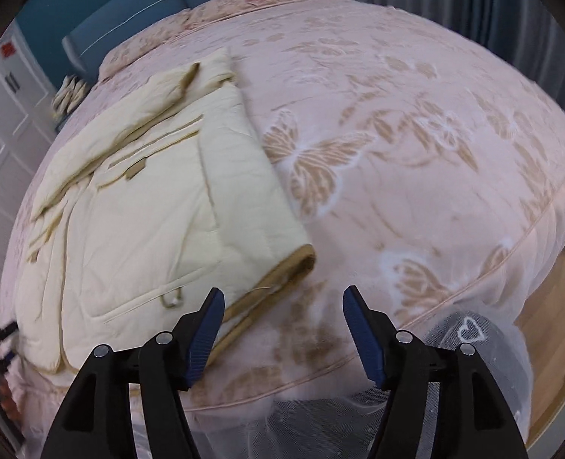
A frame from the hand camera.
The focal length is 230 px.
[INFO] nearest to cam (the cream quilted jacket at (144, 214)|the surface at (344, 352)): the surface at (344, 352)
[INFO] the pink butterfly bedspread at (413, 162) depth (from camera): 16.7 centimetres
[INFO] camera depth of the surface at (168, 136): 22.1 centimetres
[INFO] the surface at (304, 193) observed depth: 17.5 centimetres
